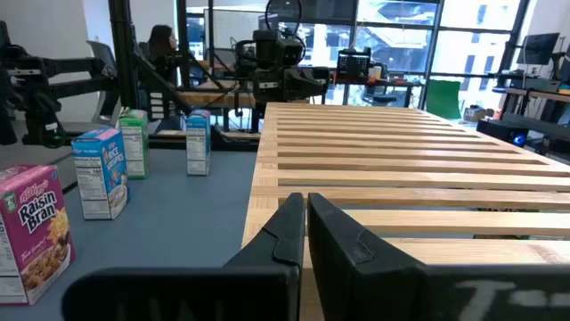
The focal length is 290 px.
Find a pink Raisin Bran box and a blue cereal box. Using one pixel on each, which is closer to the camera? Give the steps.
Pink Raisin Bran box: at (36, 244), depth: about 28.8 cm
Blue cereal box: at (199, 117), depth: about 56.2 cm
Depths: 28.8 < 56.2
Closer: pink Raisin Bran box
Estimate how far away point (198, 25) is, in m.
3.538
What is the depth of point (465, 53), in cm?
437.5
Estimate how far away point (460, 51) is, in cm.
437.1
